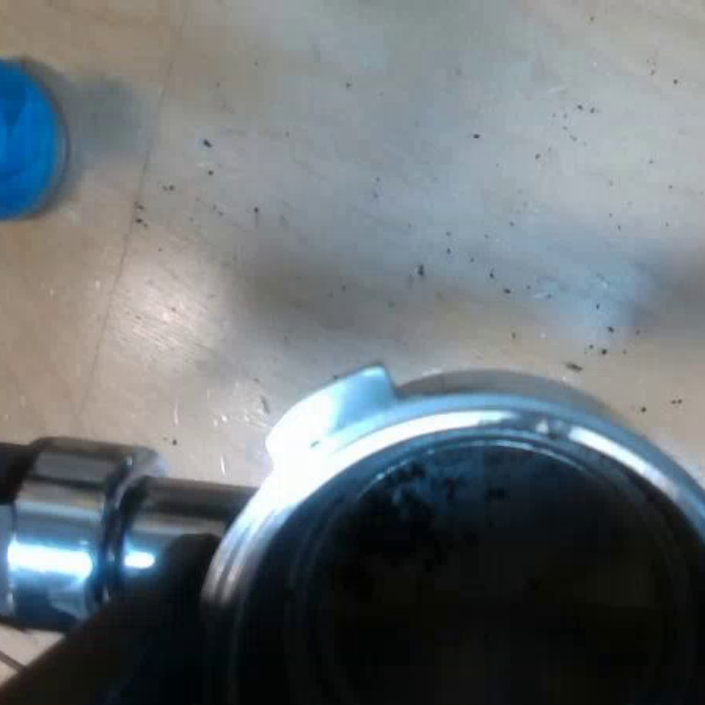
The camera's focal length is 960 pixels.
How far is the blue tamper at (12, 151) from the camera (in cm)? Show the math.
True span ≈ 4.8 cm
Endpoints: (12, 60), (12, 219)
Span in the image = 219 - 60 = 159 px
Distance from the camera = focal length * true span / span in the image = 960 * 4.8 / 159 = 29.0 cm
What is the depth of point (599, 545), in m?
0.118
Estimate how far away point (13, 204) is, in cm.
30.0
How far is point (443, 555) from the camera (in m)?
0.119
